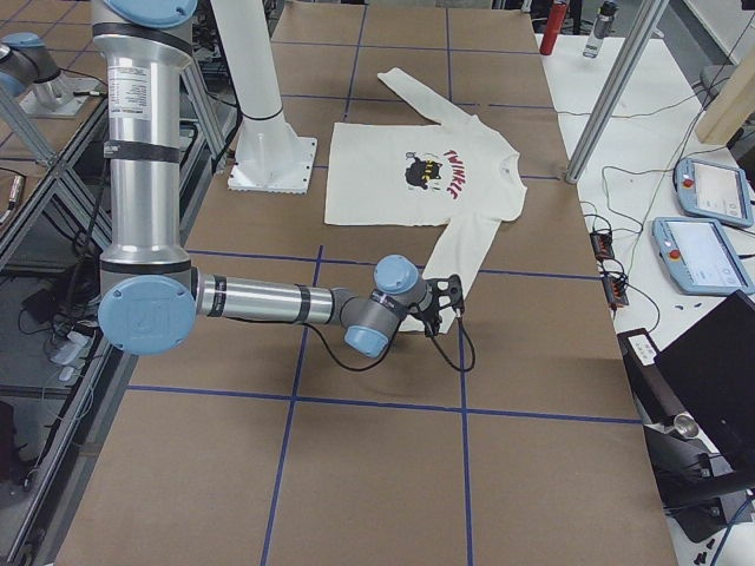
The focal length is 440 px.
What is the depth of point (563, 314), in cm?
115.7
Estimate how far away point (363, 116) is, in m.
1.652
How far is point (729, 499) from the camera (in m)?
0.952
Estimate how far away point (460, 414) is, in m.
1.002
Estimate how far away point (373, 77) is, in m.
1.799
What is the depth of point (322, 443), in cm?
96.2
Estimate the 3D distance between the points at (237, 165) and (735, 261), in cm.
161.6
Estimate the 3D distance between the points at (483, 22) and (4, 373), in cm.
262.9
